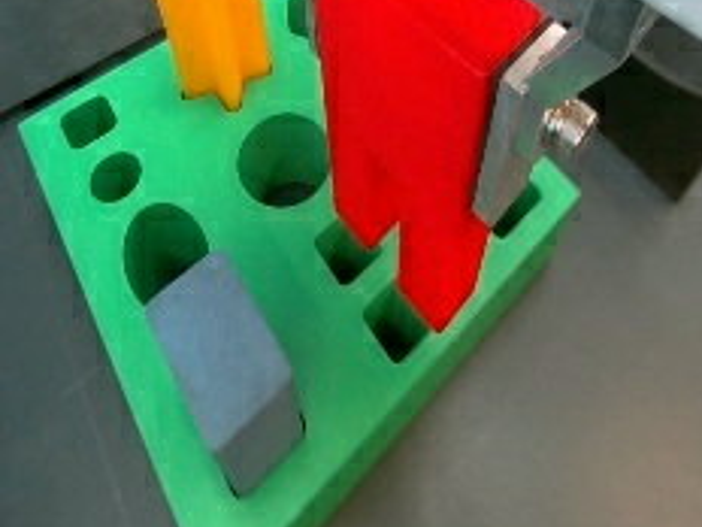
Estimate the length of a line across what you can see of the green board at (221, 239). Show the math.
Real size ≈ 24.5 cm
Opposite edges: (60, 100), (418, 408)
Apparent size = √((418 − 60)² + (408 − 100)²) = 472 px
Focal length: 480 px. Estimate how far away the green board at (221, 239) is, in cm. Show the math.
Distance from the camera = focal length × real size / apparent size = 480 × 24.5 / 472 = 24.9 cm
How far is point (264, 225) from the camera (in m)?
0.246
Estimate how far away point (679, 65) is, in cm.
37.7
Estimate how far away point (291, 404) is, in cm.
16.9
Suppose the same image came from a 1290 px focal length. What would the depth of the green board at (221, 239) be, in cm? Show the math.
Distance from the camera = focal length × real size / apparent size = 1290 × 24.5 / 472 = 67.0 cm
